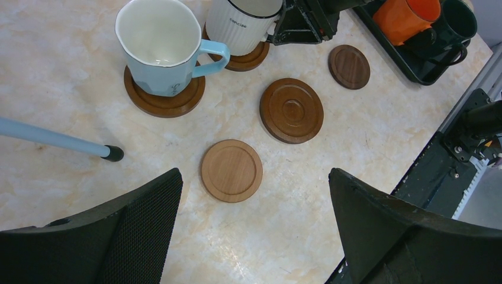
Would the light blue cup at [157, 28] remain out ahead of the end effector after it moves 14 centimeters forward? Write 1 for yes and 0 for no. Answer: 1
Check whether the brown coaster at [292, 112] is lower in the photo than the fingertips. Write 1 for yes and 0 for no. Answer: 0
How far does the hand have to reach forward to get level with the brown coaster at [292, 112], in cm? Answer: 22.3
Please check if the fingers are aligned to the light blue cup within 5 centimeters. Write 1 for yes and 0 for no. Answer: 0
